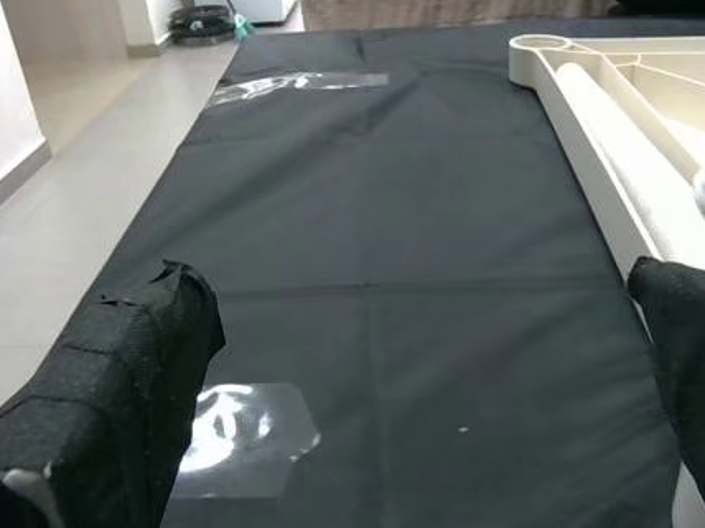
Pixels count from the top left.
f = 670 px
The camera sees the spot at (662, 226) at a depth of 29.3 centimetres.
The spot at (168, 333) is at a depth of 8.6 centimetres.
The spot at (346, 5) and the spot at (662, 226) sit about 94.3 centimetres from each other.
